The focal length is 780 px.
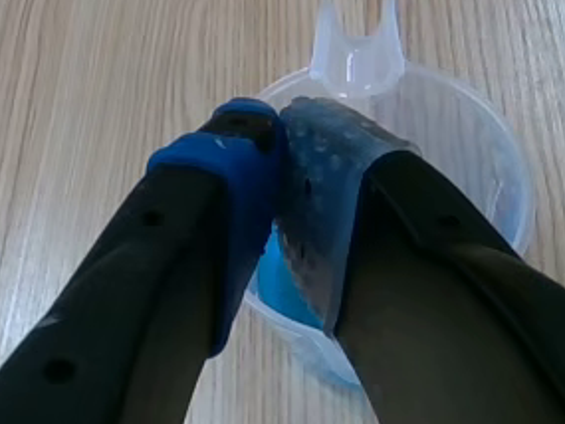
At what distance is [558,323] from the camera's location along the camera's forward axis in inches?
3.02

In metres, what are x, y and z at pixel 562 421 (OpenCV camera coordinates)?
(0.023, 0.018, 0.070)

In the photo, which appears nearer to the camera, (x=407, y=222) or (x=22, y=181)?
(x=407, y=222)

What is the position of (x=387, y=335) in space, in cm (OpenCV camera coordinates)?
(1.3, 1.5, 10.1)

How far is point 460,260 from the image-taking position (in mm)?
86

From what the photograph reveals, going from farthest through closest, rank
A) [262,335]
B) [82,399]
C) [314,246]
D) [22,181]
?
[22,181]
[262,335]
[314,246]
[82,399]

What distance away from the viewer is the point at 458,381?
8.6cm

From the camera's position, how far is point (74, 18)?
0.403m

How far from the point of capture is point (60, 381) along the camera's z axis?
0.068 meters

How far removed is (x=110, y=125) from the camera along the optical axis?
0.365m

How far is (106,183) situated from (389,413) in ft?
0.873

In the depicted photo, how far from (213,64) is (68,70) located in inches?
3.02

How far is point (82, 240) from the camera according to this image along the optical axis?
1.103ft

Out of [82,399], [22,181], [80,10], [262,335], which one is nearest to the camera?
[82,399]

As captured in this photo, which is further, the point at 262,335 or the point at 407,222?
the point at 262,335

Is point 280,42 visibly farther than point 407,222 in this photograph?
Yes

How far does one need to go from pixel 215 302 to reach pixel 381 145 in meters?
0.032

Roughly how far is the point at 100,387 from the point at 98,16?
0.364 meters

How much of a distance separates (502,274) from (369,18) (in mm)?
304

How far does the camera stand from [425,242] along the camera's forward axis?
90 millimetres

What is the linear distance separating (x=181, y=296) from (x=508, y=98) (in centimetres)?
27.9

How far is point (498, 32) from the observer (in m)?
0.356

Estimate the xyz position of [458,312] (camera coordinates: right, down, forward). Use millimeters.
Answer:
(18, 10, 85)
